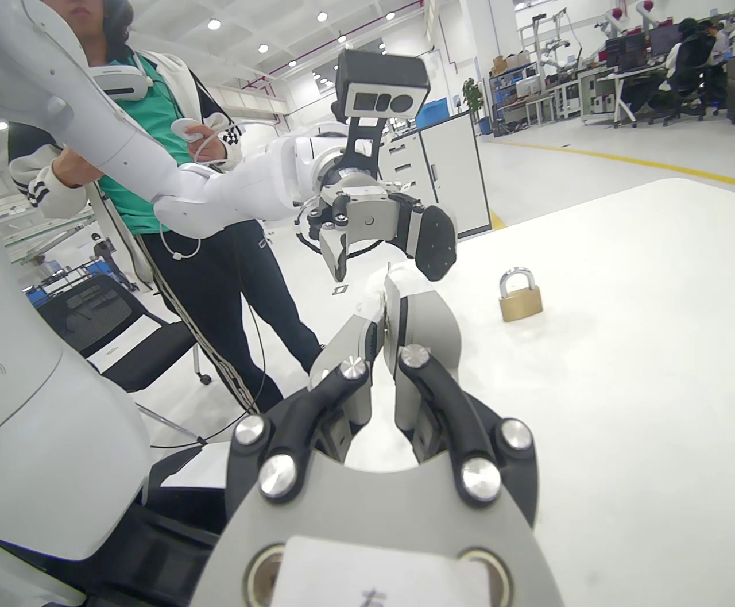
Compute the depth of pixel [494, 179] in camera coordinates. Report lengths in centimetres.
around 326.5 cm

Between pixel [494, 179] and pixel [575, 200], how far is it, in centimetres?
around 125.8 cm

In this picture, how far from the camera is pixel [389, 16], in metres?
around 4.923 m

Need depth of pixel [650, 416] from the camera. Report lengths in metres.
around 0.178 m

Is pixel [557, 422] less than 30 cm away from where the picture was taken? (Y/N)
Y

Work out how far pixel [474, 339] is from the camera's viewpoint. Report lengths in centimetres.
around 31.2 cm

